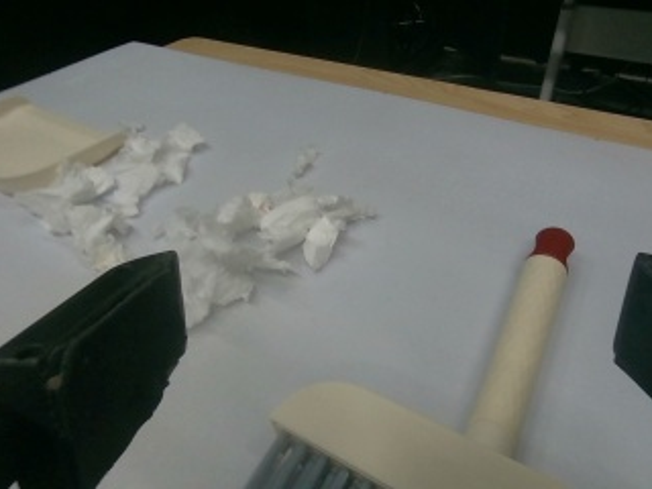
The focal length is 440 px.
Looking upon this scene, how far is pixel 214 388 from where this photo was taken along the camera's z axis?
217 mm

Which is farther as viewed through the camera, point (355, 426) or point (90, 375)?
point (355, 426)

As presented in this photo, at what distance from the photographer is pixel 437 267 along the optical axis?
0.263m

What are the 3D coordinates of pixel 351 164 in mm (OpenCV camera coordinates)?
(21, -65, 355)

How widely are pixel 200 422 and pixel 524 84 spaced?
1.964 m

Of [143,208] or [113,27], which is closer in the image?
[143,208]

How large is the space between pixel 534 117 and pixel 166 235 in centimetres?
36.2

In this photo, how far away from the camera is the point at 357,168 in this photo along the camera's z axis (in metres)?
0.349

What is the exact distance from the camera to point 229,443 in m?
0.197

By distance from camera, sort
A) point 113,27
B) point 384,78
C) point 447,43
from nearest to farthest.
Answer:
point 384,78 → point 113,27 → point 447,43

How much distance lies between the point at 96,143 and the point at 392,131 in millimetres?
250

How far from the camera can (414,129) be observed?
1.272ft

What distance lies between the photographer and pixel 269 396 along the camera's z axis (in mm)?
212

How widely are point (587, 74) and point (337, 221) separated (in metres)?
1.958

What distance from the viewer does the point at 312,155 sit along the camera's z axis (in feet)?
1.199

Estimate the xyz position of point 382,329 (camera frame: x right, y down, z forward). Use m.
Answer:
(0.030, 0.045, 0.234)

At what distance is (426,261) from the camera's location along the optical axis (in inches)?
10.53

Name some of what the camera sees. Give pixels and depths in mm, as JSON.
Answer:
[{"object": "brush", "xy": [524, 316], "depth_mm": 211}]
